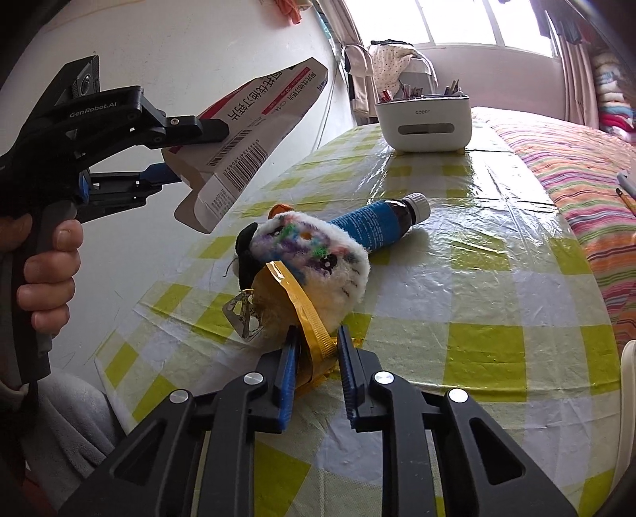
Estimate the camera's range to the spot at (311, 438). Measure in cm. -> Its depth is about 12 centimeters.
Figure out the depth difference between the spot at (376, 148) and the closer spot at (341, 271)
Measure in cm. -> Looks like 39 centimeters.
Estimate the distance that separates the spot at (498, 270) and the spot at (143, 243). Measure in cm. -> It comes to 66 centimeters.
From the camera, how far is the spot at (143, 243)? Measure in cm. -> The camera is 48 centimeters from the spot at (143, 243).
